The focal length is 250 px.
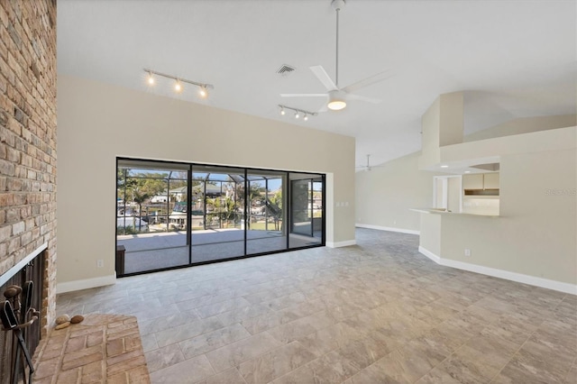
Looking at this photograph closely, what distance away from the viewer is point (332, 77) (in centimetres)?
412

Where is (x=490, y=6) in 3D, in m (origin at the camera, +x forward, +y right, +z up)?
(2.77, 2.21, 2.02)

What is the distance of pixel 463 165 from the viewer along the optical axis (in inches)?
210

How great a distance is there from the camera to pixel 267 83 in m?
4.32

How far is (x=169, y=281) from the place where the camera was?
4211 mm

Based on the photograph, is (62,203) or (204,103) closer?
(62,203)

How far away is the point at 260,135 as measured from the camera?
18.6 ft

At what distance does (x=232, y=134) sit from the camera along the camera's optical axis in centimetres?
525

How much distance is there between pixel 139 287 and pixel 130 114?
2783 mm

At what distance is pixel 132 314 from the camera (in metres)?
3.08

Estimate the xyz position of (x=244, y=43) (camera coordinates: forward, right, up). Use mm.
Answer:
(3307, -570, 1934)

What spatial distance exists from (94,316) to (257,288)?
2.06m

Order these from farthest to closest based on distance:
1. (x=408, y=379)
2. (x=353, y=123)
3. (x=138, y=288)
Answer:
1. (x=353, y=123)
2. (x=138, y=288)
3. (x=408, y=379)

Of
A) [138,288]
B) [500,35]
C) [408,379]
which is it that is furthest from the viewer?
[138,288]

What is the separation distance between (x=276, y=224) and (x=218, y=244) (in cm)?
203

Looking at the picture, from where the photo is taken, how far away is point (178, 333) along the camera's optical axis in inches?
105

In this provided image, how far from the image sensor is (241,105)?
199 inches

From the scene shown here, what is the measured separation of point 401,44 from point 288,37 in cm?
158

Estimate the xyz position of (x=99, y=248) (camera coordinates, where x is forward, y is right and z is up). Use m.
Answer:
(3.99, -2.97, -0.89)

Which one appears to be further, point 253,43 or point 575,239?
point 575,239

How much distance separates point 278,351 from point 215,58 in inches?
145

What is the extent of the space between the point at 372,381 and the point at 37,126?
3187 millimetres
